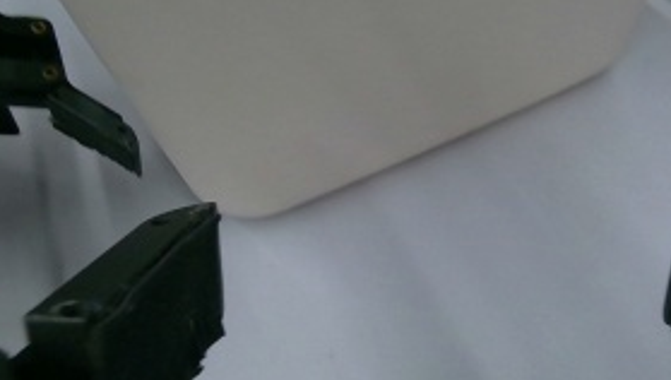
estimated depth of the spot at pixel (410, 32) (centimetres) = 19.1
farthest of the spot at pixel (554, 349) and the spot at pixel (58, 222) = spot at pixel (58, 222)
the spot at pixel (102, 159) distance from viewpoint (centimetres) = 29.1
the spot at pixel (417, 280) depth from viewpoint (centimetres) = 23.2
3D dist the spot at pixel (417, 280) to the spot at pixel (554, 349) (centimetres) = 6.4
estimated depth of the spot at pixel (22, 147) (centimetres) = 30.2
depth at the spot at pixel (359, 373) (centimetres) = 21.3
